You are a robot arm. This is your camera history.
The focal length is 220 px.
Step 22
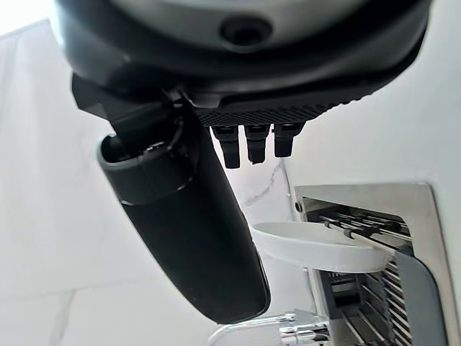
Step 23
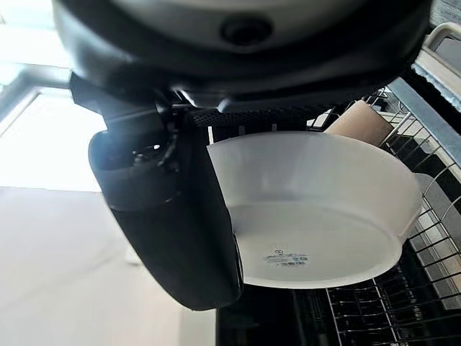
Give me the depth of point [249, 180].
0.106 metres
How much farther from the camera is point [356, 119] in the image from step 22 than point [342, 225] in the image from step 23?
0.083 metres
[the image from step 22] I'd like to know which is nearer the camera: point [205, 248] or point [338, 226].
point [205, 248]
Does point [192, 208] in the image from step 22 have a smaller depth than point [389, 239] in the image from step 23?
yes
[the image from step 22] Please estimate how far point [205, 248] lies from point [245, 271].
0.023 metres
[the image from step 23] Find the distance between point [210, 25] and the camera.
0.045 metres
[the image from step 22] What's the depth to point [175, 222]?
0.064 metres
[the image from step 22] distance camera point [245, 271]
0.083 metres
